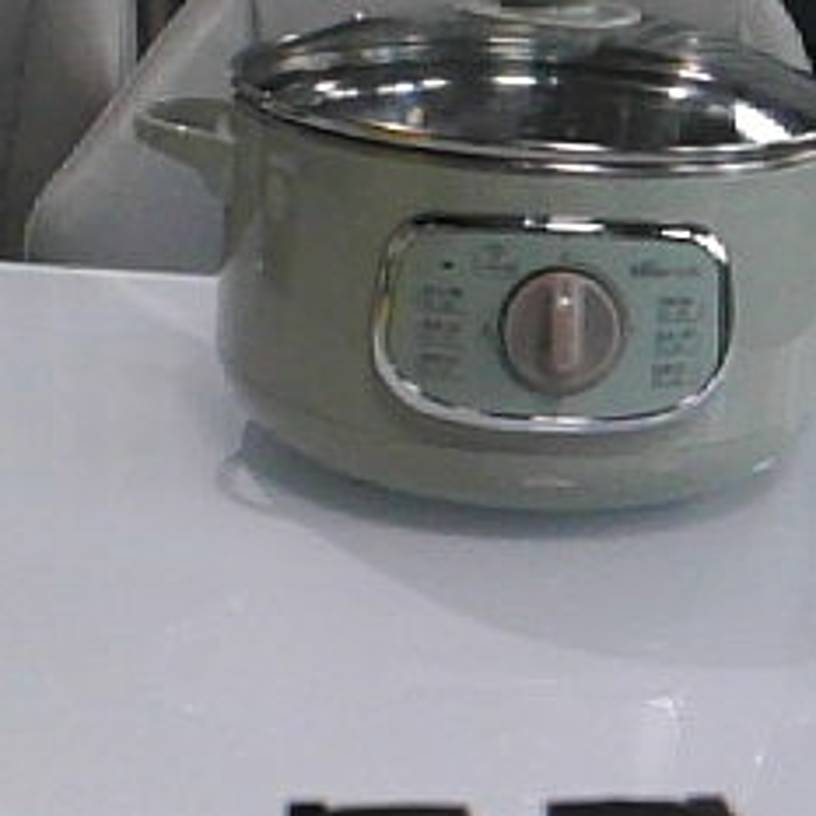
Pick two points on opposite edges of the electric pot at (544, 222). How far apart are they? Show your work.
Physical size ~ 25.6 cm
Edges: (240, 61), (804, 420)
Apparent size = sqrt((804 - 240)**2 + (420 - 61)**2) = 669 px
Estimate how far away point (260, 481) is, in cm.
65.3
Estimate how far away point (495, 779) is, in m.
0.473
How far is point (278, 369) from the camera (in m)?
0.620
